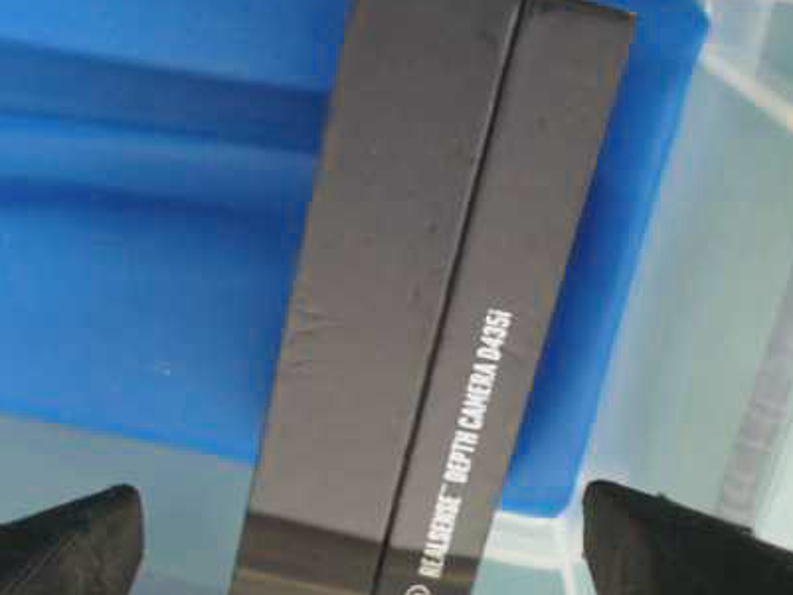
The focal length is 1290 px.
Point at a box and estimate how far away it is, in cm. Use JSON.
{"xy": [426, 317], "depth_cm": 25.6}
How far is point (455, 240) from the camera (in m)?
0.250
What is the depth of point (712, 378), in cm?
29.0
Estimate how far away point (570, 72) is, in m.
0.237
